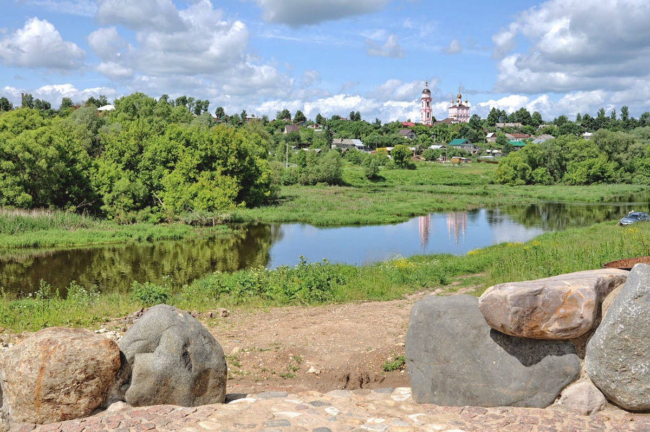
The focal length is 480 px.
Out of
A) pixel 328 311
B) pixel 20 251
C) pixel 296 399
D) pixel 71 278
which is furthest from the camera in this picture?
pixel 20 251

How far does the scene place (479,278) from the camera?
53.2ft

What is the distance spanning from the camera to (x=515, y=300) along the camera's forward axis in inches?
216

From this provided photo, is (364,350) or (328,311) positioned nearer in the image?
(364,350)

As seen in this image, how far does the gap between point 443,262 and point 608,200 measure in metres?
50.8

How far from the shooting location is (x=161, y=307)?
662 cm

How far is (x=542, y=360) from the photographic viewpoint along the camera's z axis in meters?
5.80

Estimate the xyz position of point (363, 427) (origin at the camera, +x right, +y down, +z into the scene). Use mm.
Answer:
(422, 2343, 5312)

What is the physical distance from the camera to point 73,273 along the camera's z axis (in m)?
23.8

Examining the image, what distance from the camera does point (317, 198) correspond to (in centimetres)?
5659

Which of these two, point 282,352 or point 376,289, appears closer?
point 282,352

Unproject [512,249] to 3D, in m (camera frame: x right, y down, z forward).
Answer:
(8.08, 1.43, 20.72)

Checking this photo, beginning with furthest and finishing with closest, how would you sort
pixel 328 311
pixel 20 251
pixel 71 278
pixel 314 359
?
1. pixel 20 251
2. pixel 71 278
3. pixel 328 311
4. pixel 314 359

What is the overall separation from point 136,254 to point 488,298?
26855 mm

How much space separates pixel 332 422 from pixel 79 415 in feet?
9.70

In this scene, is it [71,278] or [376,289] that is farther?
[71,278]

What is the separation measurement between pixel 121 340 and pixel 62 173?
1344 inches

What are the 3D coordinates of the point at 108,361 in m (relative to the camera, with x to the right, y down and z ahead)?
(-2.61, 1.75, 5.79)

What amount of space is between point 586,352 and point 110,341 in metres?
5.75

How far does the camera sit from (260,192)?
50438 mm

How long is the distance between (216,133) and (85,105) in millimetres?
44399

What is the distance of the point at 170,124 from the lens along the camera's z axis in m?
44.2

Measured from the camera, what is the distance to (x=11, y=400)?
554cm
